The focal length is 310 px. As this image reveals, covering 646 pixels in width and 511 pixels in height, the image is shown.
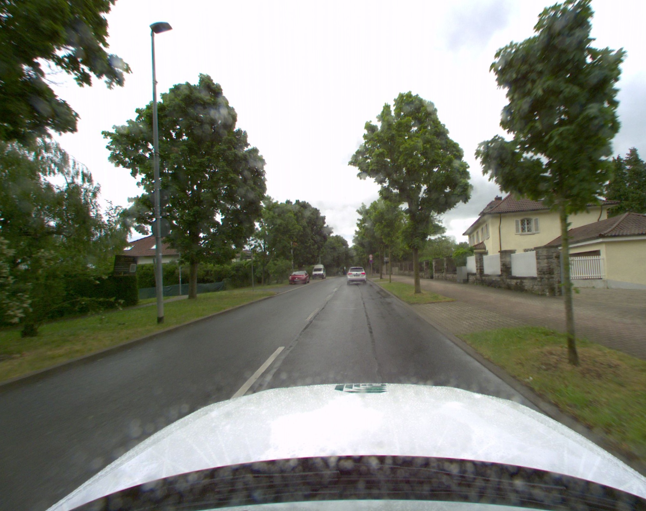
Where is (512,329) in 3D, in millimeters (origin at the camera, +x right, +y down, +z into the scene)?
(3691, 1422, 5676)

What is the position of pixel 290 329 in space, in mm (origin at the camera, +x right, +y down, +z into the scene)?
(-738, 1765, 7601)

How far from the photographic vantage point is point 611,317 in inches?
238

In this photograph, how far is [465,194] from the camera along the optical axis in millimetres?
12671

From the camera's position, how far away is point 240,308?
1229 centimetres

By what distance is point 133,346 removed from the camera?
22.0 ft

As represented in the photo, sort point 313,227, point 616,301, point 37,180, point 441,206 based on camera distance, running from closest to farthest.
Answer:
point 616,301 < point 441,206 < point 37,180 < point 313,227

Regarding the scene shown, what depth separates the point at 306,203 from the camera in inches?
2214

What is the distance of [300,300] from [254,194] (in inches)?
265

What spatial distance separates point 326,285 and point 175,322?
715 inches

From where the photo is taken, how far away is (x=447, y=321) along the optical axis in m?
7.38

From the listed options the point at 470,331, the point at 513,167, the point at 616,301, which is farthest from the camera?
the point at 616,301

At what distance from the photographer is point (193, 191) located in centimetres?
1820

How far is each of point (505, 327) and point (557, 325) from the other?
107 centimetres

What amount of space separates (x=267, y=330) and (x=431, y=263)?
27.2m

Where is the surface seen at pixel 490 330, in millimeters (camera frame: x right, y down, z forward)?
(3346, 1464, 5856)

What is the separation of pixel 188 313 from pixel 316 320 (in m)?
4.77

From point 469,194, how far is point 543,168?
355 inches

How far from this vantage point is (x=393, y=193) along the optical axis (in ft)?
51.9

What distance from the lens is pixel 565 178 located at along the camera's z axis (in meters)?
3.92

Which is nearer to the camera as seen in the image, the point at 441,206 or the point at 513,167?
the point at 513,167

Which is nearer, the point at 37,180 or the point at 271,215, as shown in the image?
the point at 37,180
